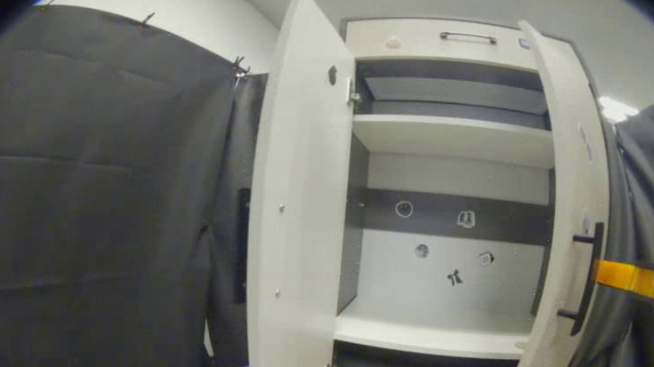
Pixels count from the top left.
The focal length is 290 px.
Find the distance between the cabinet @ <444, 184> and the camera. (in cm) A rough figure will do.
73
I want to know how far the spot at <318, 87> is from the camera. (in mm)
382
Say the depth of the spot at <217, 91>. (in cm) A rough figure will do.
122
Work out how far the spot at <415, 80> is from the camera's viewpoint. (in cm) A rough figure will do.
65
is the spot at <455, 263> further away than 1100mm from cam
No.
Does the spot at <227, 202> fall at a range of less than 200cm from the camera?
Yes.
